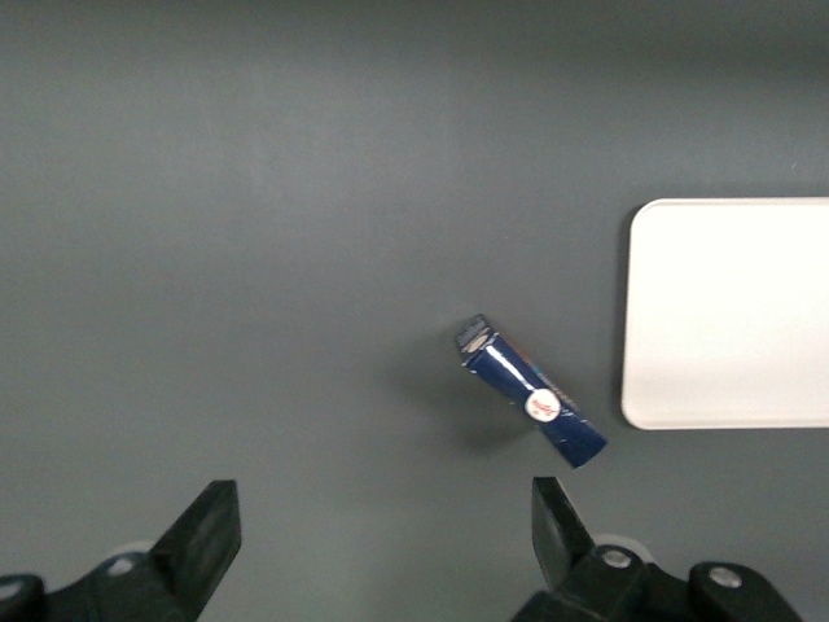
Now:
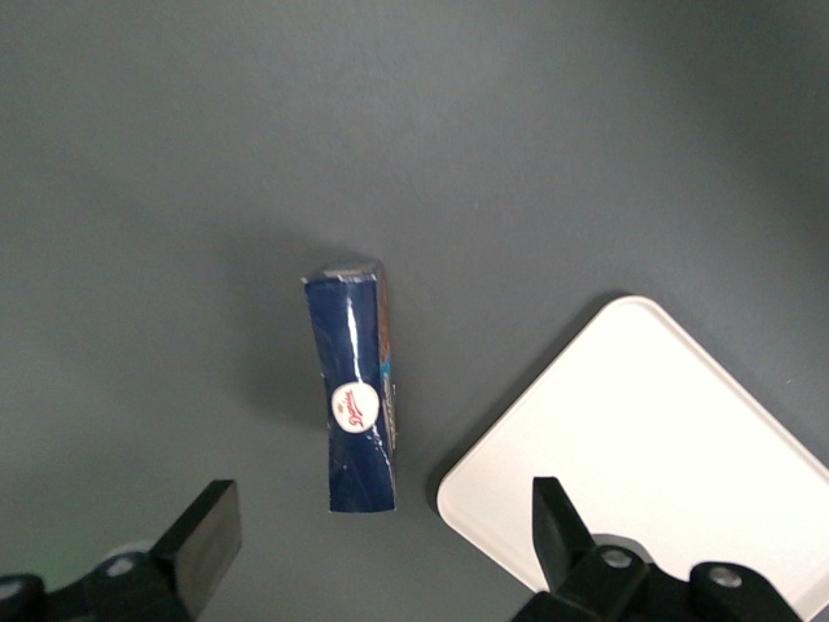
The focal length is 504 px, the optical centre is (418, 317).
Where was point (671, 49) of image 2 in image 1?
out of view
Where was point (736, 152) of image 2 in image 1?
out of view
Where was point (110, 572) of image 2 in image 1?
on the gripper
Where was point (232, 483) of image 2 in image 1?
on the gripper
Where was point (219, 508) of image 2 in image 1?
on the gripper
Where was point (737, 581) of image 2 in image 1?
on the gripper
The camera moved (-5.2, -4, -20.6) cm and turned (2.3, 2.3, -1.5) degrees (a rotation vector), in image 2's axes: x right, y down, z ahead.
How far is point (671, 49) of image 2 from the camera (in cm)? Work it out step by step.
In image 1: out of view, so can't triangulate
Depth ≈ 35.4 cm
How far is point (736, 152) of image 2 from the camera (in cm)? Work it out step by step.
In image 1: out of view, so can't triangulate
Depth ≈ 36.7 cm
